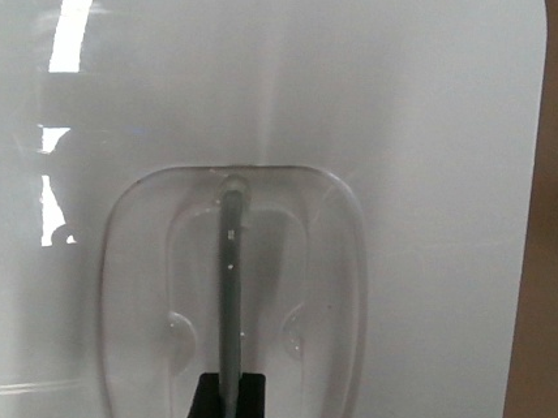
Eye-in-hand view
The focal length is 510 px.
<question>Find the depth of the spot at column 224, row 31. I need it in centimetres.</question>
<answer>The distance from the camera to the spot at column 224, row 31 is 18.5 centimetres.</answer>
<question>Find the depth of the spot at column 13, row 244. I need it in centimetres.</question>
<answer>The distance from the camera to the spot at column 13, row 244 is 18.0 centimetres.</answer>
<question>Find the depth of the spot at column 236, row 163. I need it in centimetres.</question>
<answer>The distance from the camera to the spot at column 236, row 163 is 20.0 centimetres.</answer>
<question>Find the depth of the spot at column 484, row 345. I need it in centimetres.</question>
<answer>The distance from the camera to the spot at column 484, row 345 is 22.4 centimetres.</answer>
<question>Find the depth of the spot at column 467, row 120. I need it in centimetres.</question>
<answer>The distance from the camera to the spot at column 467, row 120 is 20.7 centimetres.</answer>
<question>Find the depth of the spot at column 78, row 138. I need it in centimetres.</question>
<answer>The distance from the camera to the spot at column 78, row 138 is 18.2 centimetres.</answer>
